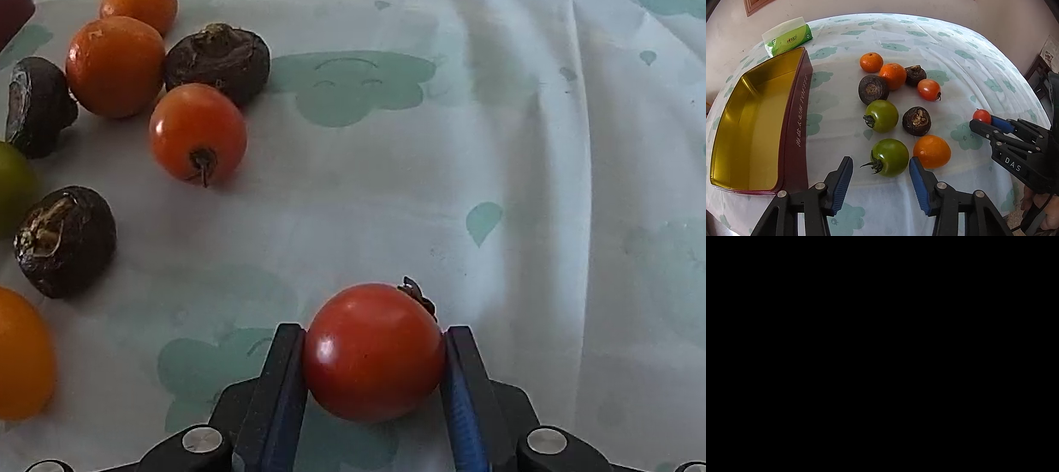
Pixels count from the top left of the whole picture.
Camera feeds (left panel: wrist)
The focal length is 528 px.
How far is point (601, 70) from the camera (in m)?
0.192
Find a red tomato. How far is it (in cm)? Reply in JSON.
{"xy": [374, 352], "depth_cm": 10.3}
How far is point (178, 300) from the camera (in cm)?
14.4
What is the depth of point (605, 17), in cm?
21.4
